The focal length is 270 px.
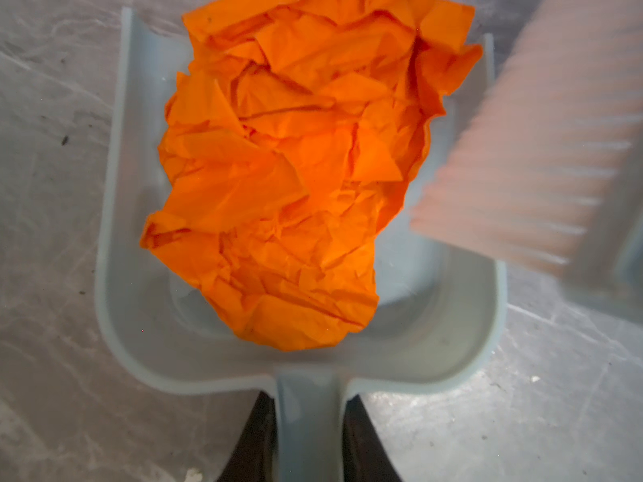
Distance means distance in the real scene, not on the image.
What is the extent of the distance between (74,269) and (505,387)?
17.0cm

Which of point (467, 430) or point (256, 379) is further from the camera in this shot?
point (467, 430)

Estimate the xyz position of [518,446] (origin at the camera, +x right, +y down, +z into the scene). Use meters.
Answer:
(0.077, 0.075, 0.112)

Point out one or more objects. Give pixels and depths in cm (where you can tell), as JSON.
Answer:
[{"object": "orange crumpled paper scrap", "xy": [279, 188], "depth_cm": 7.7}, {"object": "grey-blue dustpan", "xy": [111, 250]}]

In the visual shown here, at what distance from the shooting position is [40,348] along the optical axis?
0.309 ft

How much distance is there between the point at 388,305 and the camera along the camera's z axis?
105mm

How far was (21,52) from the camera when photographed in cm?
9.4

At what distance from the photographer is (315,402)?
0.248 ft

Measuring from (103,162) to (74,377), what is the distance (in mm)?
75

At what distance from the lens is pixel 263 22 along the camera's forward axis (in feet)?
0.271

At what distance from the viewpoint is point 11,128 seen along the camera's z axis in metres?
0.093

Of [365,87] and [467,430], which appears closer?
[365,87]

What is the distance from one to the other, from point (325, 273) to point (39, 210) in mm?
107

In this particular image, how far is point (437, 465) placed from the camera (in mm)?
108

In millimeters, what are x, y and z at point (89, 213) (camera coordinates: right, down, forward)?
(-86, -10, 96)

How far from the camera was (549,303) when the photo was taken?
0.371 feet

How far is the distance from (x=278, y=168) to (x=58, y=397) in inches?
4.40
